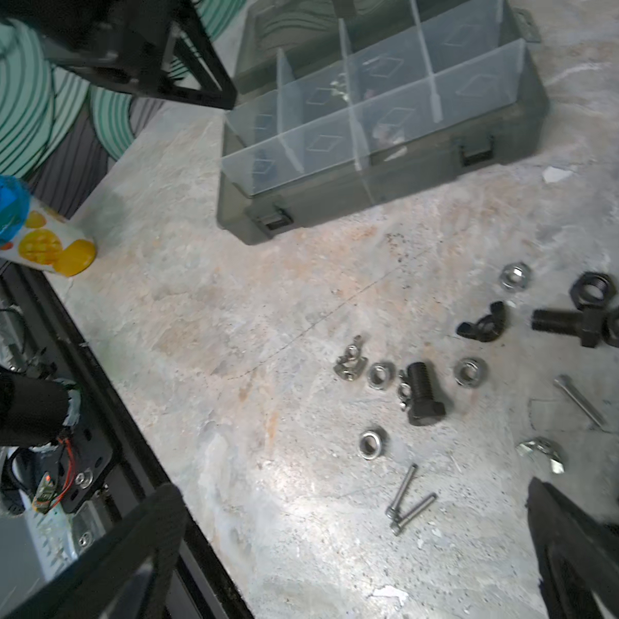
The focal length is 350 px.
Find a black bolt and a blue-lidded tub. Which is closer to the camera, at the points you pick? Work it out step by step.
Black bolt: pixel (423, 391), depth ≈ 25.4 cm
Blue-lidded tub: pixel (19, 230), depth ≈ 39.1 cm
Compare the depths: 25.4 < 39.1
Closer to the camera: black bolt
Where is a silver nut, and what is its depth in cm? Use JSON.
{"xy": [373, 442], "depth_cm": 26.8}
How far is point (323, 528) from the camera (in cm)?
26.0
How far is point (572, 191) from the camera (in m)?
0.280
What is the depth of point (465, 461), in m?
0.243
